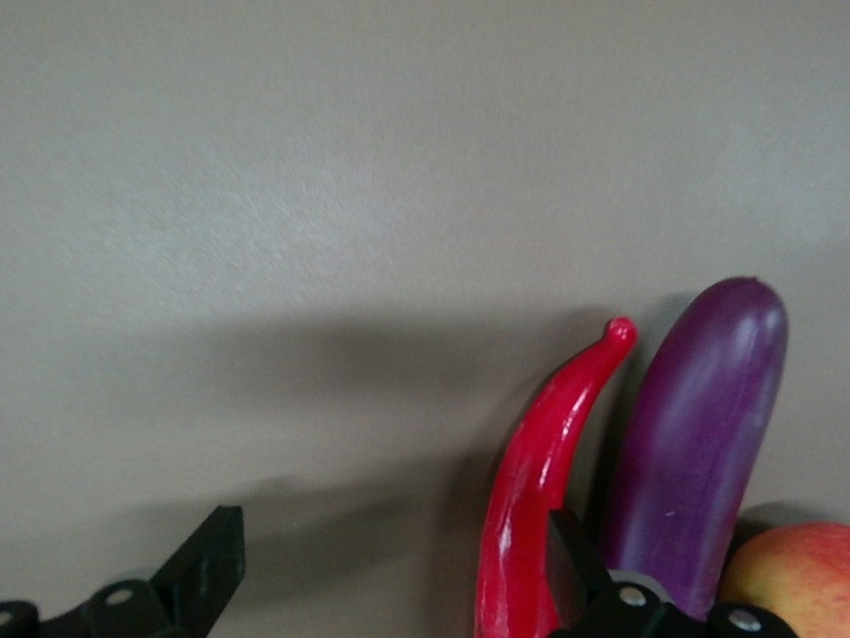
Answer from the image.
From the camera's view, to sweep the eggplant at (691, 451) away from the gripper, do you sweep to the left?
no
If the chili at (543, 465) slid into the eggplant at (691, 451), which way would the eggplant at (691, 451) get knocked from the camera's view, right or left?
right
